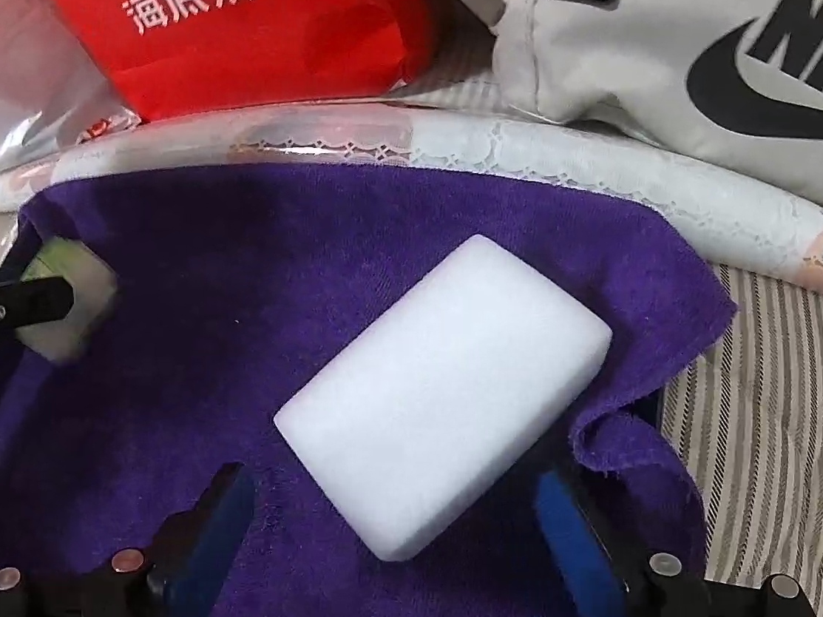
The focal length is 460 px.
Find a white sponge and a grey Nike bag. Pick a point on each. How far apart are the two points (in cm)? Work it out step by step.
White sponge: at (422, 413), depth ~ 10.8 cm
Grey Nike bag: at (689, 15), depth ~ 10.3 cm
Gap in the image plane ~ 16.6 cm
Depth gap = 10.8 - 10.3 = 0.5 cm
Total distance = sqrt(gap in the image plane**2 + depth gap**2) = sqrt(16.6**2 + 0.5**2) = 16.6 cm
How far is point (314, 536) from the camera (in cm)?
13.7
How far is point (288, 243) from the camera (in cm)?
17.7
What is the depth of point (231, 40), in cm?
19.7
